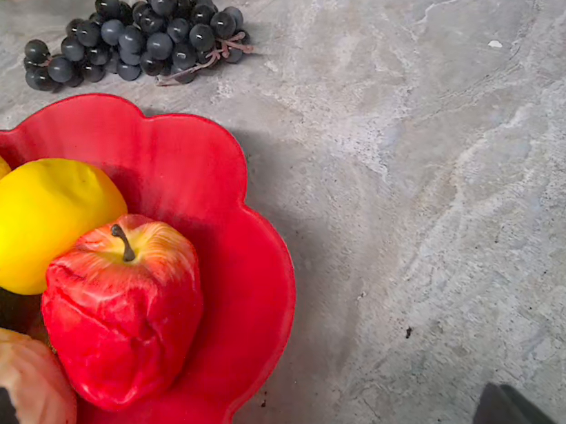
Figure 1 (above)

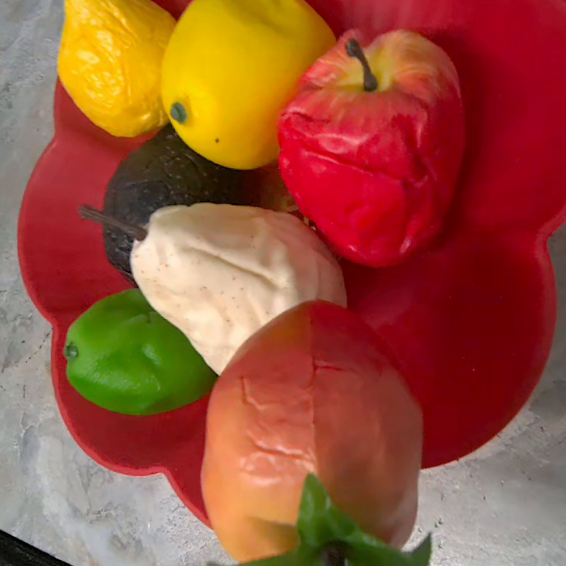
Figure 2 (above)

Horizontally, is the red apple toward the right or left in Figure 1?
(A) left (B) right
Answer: A
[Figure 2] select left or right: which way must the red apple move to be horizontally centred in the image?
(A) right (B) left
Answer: B
